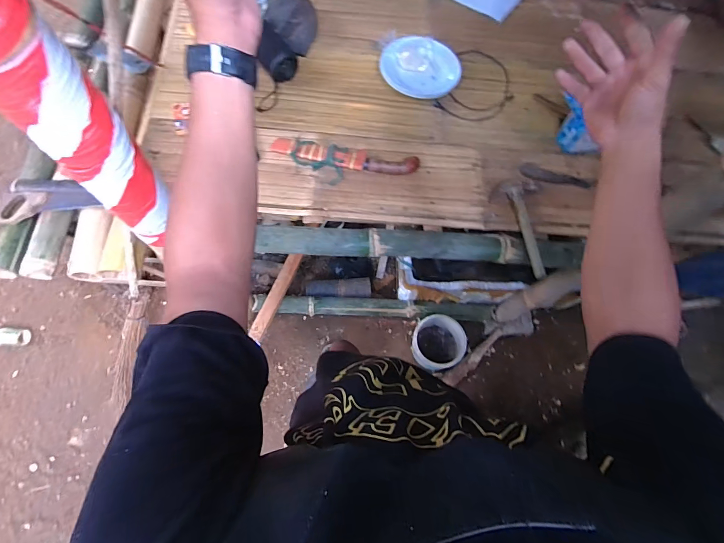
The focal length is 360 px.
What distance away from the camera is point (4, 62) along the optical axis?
40.8cm

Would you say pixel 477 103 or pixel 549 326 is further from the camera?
pixel 549 326

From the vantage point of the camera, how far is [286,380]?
4.705 ft

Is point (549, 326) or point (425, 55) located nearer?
point (425, 55)

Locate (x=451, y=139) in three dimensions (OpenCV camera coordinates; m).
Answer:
(0.252, -0.371, 0.999)

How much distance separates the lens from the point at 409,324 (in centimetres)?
152.8

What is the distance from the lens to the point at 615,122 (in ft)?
1.372

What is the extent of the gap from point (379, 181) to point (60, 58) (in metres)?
0.631

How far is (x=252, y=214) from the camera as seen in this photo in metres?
0.378

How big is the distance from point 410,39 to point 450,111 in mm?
234

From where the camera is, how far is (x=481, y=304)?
4.818 feet

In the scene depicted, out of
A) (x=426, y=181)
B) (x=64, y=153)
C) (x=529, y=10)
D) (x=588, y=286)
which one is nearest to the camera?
(x=588, y=286)

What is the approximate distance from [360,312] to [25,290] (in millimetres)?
1512

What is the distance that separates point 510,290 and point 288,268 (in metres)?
0.874

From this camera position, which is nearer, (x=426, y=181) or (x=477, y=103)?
(x=426, y=181)

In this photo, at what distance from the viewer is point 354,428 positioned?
28.3 centimetres

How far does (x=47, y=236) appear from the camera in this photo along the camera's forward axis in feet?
3.285

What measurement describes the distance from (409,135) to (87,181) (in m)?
0.748

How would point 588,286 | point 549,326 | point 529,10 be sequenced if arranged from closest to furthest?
point 588,286 → point 529,10 → point 549,326

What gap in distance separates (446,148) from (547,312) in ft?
3.217

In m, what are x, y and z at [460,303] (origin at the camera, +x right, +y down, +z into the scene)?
(0.398, 0.129, 1.435)

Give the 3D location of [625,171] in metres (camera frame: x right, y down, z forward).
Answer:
(0.301, -0.114, 0.406)

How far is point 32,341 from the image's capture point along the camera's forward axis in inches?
58.91
